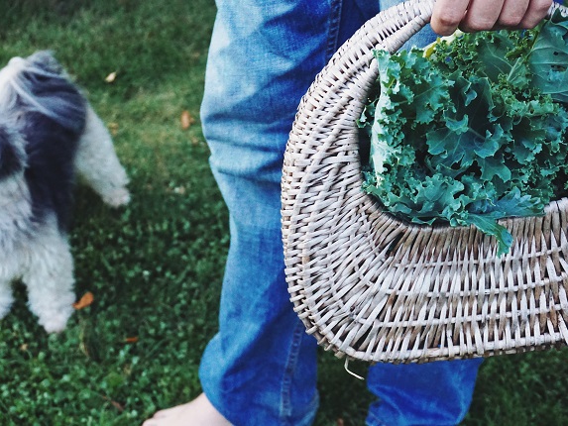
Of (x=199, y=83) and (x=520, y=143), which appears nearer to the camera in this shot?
(x=520, y=143)

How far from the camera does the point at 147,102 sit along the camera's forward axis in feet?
12.6

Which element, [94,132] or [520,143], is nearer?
[520,143]

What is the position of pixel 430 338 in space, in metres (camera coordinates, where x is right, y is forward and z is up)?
(0.28, 1.32, -0.24)

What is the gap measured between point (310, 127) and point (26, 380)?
1.77 meters

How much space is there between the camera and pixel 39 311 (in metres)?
2.70

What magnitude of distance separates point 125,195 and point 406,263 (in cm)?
215

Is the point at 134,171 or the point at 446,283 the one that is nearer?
the point at 446,283

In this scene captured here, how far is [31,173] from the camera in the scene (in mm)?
2640

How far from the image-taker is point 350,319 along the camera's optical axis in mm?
1285

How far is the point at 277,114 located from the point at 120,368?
4.35 ft

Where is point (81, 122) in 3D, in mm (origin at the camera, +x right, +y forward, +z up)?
(-857, 2886, 384)

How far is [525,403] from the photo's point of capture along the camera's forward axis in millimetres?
2421

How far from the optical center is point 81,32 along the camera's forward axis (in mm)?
4286

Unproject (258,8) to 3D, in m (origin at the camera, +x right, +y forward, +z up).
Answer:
(-0.06, 1.58, 0.47)

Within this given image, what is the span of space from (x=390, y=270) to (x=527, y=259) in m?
0.27

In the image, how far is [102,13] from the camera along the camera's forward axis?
4443 millimetres

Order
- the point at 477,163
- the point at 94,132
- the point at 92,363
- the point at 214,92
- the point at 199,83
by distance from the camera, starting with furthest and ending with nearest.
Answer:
the point at 199,83
the point at 94,132
the point at 92,363
the point at 214,92
the point at 477,163

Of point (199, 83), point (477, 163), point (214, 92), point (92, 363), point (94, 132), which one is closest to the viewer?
point (477, 163)

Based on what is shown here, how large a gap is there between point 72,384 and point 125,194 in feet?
3.34

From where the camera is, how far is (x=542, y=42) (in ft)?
4.09

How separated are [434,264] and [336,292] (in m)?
0.19

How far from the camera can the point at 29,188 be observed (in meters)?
2.61
